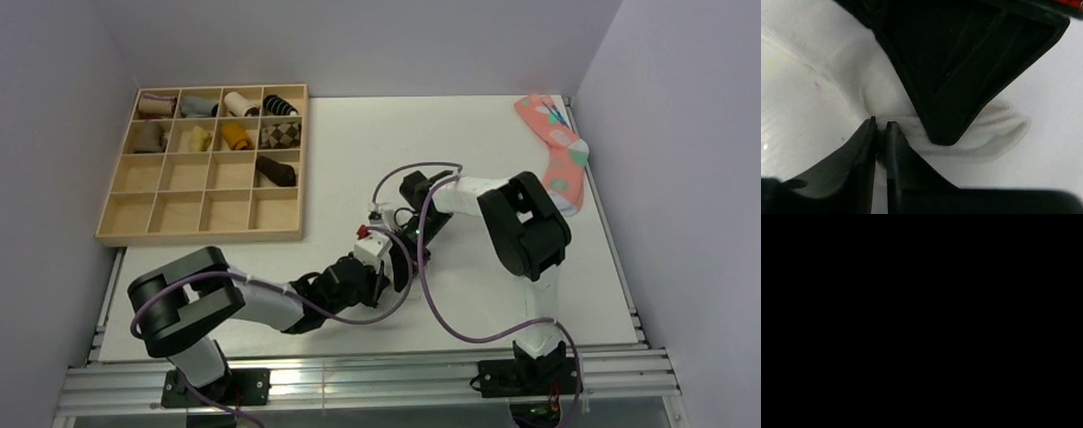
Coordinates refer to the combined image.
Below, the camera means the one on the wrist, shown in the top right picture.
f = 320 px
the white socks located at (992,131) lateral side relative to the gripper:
Right
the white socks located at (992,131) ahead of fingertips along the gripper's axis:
0.5 in
